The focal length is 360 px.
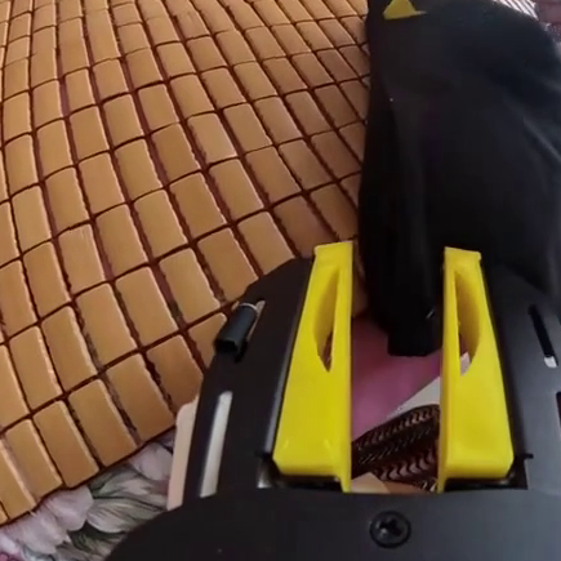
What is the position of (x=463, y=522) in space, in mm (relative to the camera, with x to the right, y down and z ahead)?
(25, 39, 45)

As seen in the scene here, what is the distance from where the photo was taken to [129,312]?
0.588 ft

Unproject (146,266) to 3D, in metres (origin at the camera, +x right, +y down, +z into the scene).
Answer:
(-0.069, -0.006, 0.187)

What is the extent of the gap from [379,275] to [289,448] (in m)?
0.125

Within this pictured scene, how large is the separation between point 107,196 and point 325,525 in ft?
0.640

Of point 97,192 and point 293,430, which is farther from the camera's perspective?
point 97,192

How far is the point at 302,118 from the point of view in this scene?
228mm

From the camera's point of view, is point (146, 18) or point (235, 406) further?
point (146, 18)

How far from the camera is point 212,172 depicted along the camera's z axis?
0.679 ft

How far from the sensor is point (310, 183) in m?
0.214

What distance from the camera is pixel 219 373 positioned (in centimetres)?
8.7

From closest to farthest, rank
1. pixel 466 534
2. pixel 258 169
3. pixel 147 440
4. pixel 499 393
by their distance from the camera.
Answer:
pixel 466 534
pixel 499 393
pixel 147 440
pixel 258 169

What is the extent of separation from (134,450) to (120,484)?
0.070 feet

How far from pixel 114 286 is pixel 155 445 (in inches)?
3.04

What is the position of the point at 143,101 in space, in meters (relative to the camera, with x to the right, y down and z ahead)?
(-0.095, -0.109, 0.217)

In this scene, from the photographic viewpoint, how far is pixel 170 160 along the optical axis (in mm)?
207

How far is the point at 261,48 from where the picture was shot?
0.243 metres

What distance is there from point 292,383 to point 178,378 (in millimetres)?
108

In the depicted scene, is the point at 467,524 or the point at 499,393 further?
the point at 499,393

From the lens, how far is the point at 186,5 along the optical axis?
249 mm

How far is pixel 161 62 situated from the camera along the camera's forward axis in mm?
228

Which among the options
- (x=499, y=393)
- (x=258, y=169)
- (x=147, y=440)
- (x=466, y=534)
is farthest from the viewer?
(x=258, y=169)

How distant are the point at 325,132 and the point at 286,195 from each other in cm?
5.7
